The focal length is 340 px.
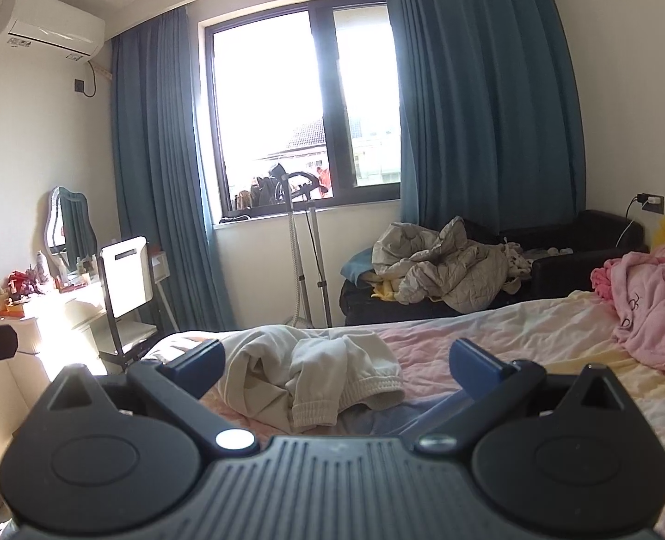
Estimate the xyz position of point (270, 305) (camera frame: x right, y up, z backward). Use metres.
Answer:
(-0.397, -0.228, -2.194)

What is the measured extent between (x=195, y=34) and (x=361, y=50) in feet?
3.69

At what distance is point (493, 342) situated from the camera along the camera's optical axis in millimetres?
802

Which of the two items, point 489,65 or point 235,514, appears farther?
point 489,65

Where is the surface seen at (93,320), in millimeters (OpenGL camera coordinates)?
(-1131, -249, -1342)

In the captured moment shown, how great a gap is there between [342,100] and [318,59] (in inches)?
12.61

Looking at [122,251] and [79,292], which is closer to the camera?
[79,292]

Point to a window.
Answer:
(298, 114)

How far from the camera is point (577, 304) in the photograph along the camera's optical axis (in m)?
0.84

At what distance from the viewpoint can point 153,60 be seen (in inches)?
69.63

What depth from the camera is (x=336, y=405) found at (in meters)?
0.55

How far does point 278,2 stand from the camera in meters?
1.72

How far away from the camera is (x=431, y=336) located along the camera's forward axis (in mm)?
868

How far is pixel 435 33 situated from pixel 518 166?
36.55 inches

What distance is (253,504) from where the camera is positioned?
42 mm

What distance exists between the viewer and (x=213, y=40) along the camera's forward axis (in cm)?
193.5

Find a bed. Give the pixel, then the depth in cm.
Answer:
(506,331), 82.6 cm

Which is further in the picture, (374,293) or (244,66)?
(244,66)

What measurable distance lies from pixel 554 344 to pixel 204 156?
2.09 metres
